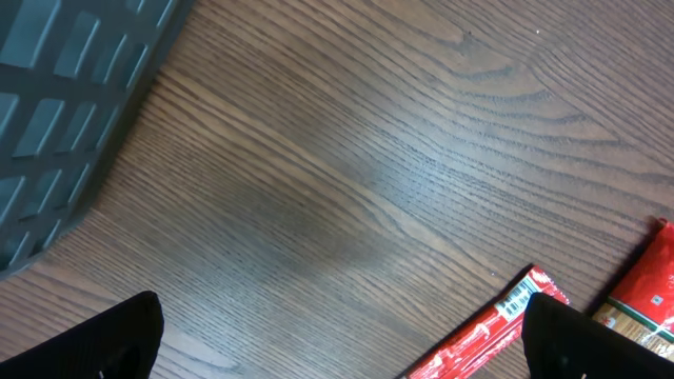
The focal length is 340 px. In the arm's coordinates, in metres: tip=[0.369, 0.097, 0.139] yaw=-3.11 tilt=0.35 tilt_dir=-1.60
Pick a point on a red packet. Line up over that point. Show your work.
Red packet: pixel (492, 331)
Going straight down, the gripper lands at: (331, 217)
Gap right in the image ≈ 0.116 m
Gap up in the image ≈ -0.080 m
Image right, in the arm's axes = (cos(yaw), sin(yaw)) = (cos(-3.11), sin(-3.11)) = (-1.000, -0.032)
Image up, in the arm's axes = (-sin(yaw), cos(yaw)) = (0.032, -1.000)
Move = gap right × image right + gap up × image up = 0.116 × (-1.000, -0.032) + (-0.080) × (0.032, -1.000) = (-0.119, 0.076) m
Goal = tip + move = (0.369, 0.097) + (-0.119, 0.076) = (0.250, 0.173) m
Length of the move = √((-0.119)² + 0.076²) = 0.141 m
Lined up already (within 0.02 m)? 0.141 ≥ 0.02, so no
